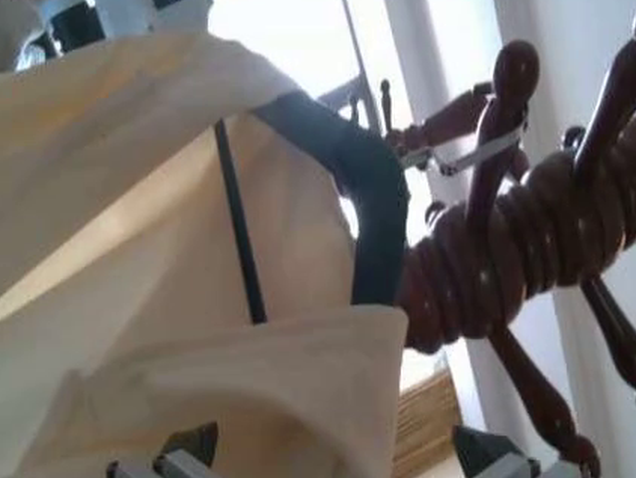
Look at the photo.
1. Compare the wooden coat stand near [571, 222] with the surface at [424, 27]: which one is closer to the camera?
A) the surface at [424, 27]
B) the wooden coat stand near [571, 222]
B)
2. Compare the surface at [532, 29] with the surface at [522, 246]: which one is closer to the camera?
A) the surface at [522, 246]
B) the surface at [532, 29]
A)
3. Compare the surface at [516, 228] with the surface at [623, 451]: which one is closer to the camera?
A) the surface at [623, 451]
B) the surface at [516, 228]
B)
4. what is distance between the wooden coat stand near [571, 222] and the surface at [522, 246]
A) 2 cm
B) 7 cm
C) 1 cm
D) 4 cm
D)
5. Please report the distance between the lens and the surface at [623, 282].
A) 1152 cm
B) 678 cm
C) 399 cm
D) 235 cm
D)
6. Where along the depth axis is the surface at [556, 70], counting from the camera?
A) 240 cm
B) 1095 cm
C) 2338 cm
D) 513 cm
A)
